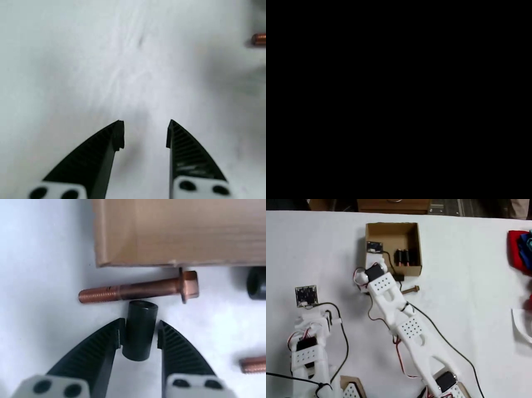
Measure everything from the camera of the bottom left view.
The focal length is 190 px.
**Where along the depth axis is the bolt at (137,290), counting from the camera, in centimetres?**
11

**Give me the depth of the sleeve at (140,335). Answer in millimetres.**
114

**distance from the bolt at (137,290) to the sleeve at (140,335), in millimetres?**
28

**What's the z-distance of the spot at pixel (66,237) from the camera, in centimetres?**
12

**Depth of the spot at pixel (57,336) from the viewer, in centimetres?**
13

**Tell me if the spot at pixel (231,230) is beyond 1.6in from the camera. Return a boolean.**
True

